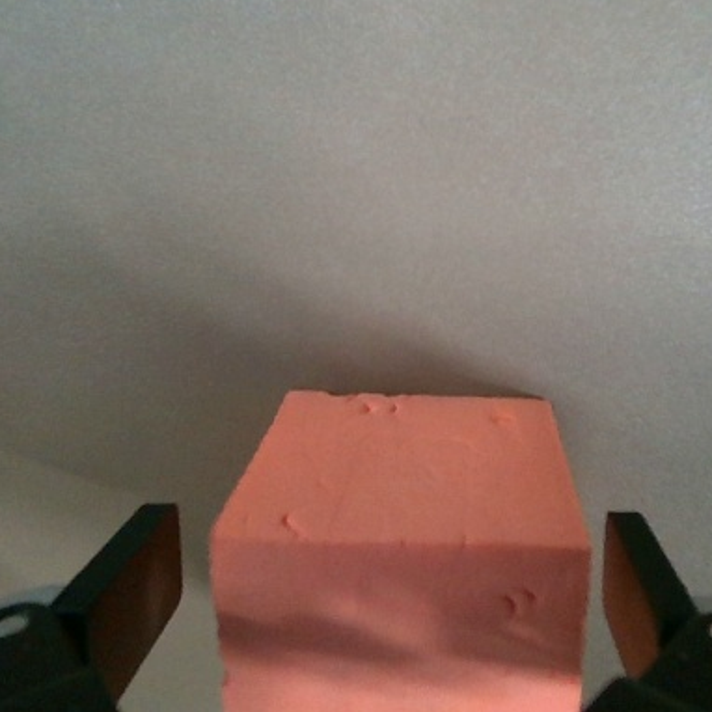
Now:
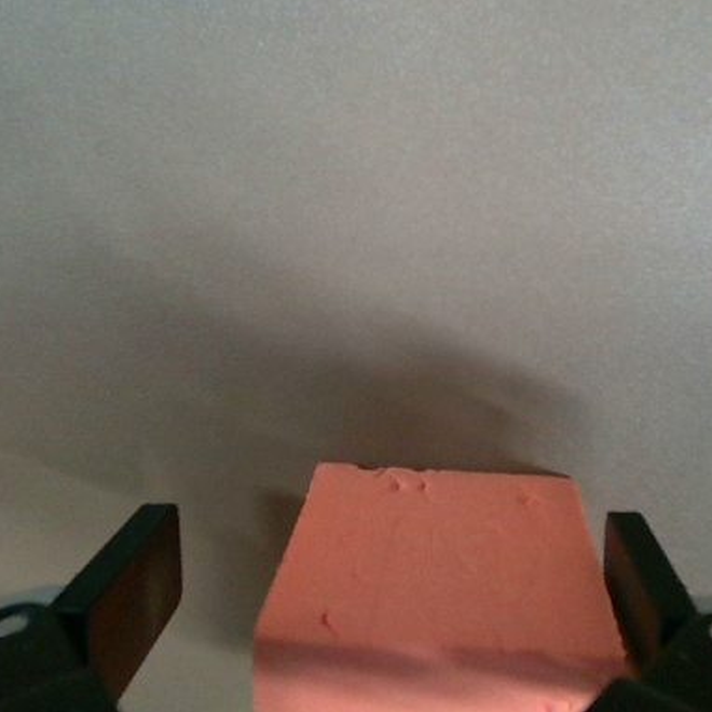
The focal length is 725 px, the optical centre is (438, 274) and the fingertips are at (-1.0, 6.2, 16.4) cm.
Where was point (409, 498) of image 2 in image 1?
[379, 419]
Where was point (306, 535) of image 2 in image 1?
[272, 451]
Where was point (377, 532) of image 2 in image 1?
[344, 447]
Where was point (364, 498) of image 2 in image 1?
[333, 419]
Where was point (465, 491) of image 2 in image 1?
[436, 412]
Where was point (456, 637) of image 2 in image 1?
[418, 534]
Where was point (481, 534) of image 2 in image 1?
[451, 447]
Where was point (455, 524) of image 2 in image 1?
[425, 440]
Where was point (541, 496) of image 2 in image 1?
[514, 415]
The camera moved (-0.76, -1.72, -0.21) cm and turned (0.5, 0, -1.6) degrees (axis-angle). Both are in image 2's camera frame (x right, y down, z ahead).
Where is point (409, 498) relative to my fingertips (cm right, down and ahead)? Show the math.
Match in image 1: (379, 419)
Lens distortion: small
Corrected for the turn = (379, 419) rotated by (-0.5, 0, 1.6) degrees = (375, 424)
Disparity in y = 424 − 498 = -74 px
Pixels from centre = 424 − 274 = 150 px
Depth = (focal length × move down − pixels from centre × move ahead) ÷ disparity = (725 × (-1.72) − 150 × (-0.21)) ÷ (-74) = (-1247 − (-31.5)) ÷ (-74) = -1215.5 ÷ (-74) = 16.4 cm
Right of the camera = (x − centre x) × depth ÷ focal length = (409 − 438) × 16.4 ÷ 725 = -0.7 cm
Down from the camera = (y − centre y) × depth ÷ focal length = (498 − 274) × 16.4 ÷ 725 = 5.1 cm
Offset = (right, down, depth) − fingertips = (-0.7, 5.1, 16.4) − (-1.0, 6.2, 16.4) = (0.3, -1.1, 0.0) cm
Between the fingers? maybe
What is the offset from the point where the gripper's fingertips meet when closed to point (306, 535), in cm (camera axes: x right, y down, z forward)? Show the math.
Match in image 1: (272, 451)
Lens distortion: small
Corrected for the turn = (272, 451) rotated by (-0.5, 0, 1.6) degrees = (267, 453)
Disparity in y = 453 − 535 = -82 px
Pixels from centre = 453 − 274 = 179 px
Depth = (focal length × move down − pixels from centre × move ahead) ÷ disparity = (725 × (-1.72) − 179 × (-0.21)) ÷ (-82) = (-1247 − (-37.59)) ÷ (-82) = -1209.41 ÷ (-82) = 14.7 cm
Right of the camera = (x − centre x) × depth ÷ focal length = (306 − 438) × 14.7 ÷ 725 = -2.7 cm
Down from the camera = (y − centre y) × depth ÷ focal length = (535 − 274) × 14.7 ÷ 725 = 5.3 cm
Offset = (right, down, depth) − fingertips = (-2.7, 5.3, 14.7) − (-1.0, 6.2, 16.4) = (-1.7, -0.9, -1.7) cm
Between the fingers? maybe
